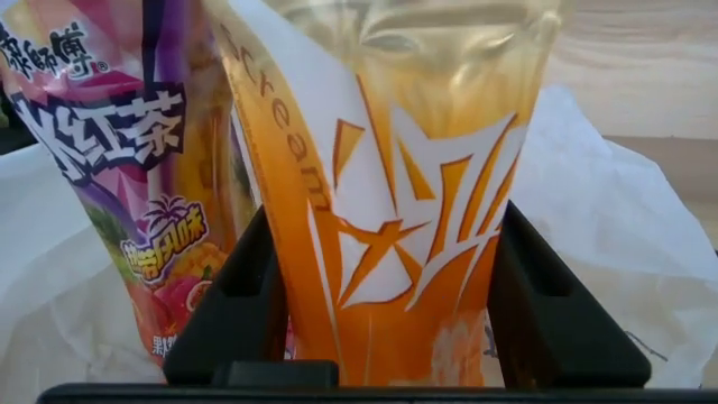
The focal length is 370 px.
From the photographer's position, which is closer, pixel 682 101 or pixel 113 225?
pixel 113 225

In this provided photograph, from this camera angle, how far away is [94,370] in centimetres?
16.1

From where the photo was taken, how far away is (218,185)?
12.6 centimetres

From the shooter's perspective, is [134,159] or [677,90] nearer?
[134,159]

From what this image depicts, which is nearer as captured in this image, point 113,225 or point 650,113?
point 113,225

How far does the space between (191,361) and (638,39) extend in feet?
1.367

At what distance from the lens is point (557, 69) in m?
0.354

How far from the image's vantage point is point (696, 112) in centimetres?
34.2

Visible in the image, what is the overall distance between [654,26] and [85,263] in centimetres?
45.5

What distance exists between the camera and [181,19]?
0.097 metres

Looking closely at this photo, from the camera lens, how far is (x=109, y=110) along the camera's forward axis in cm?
9.9

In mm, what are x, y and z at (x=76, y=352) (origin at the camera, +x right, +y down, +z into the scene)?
(-126, 69, 165)

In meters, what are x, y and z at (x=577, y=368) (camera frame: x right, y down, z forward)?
(0.039, 0.030, 0.064)

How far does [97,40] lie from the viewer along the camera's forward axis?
89mm

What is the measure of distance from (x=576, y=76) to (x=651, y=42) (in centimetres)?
6.1

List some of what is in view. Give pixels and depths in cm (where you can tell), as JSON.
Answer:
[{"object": "orange bottle", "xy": [392, 134]}, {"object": "red bottle", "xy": [134, 168], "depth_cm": 10.8}]

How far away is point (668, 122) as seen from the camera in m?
0.352

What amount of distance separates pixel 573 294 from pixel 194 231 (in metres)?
0.112
